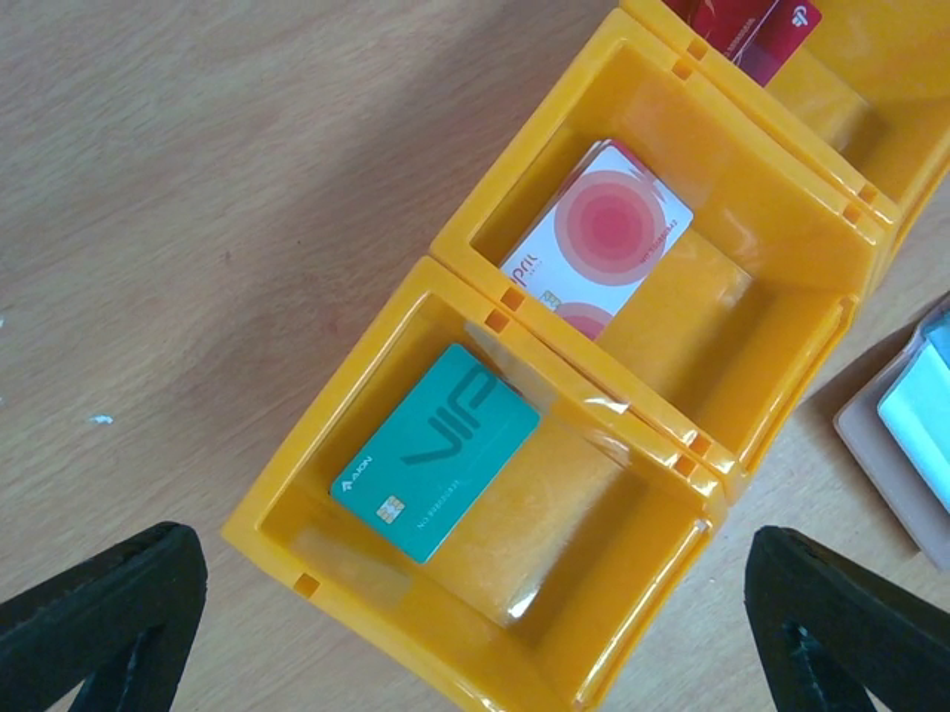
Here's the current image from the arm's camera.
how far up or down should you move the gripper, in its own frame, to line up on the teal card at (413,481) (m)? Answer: 0.092 down
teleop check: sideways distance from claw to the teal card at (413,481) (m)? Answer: 0.028 left
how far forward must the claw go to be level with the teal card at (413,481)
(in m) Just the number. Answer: 0.135
